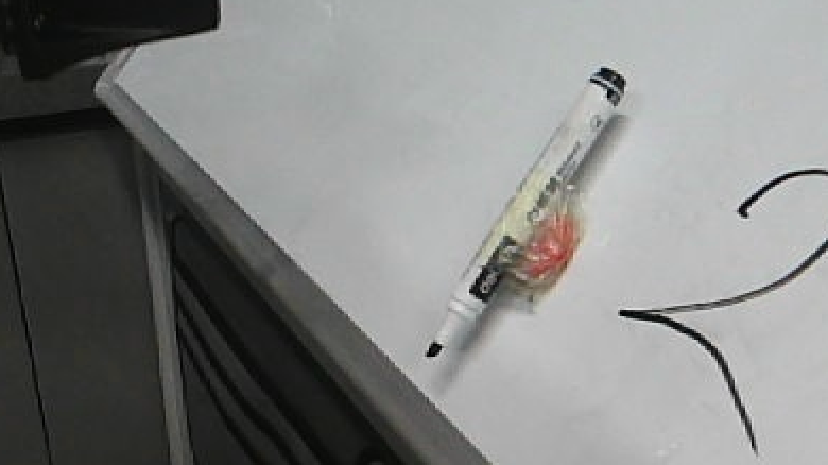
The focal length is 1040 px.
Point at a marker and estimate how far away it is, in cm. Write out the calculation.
Location: (570, 145)
Edges: (431, 355), (616, 73)
Apparent size = √((616 - 431)² + (355 - 73)²) = 337 px
Physical size ≈ 13.8 cm
Distance = focal length × physical size / apparent size = 1040 × 13.8 / 337 = 42.6 cm
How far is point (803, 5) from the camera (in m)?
0.40
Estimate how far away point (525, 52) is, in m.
0.50
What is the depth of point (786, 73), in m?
0.39
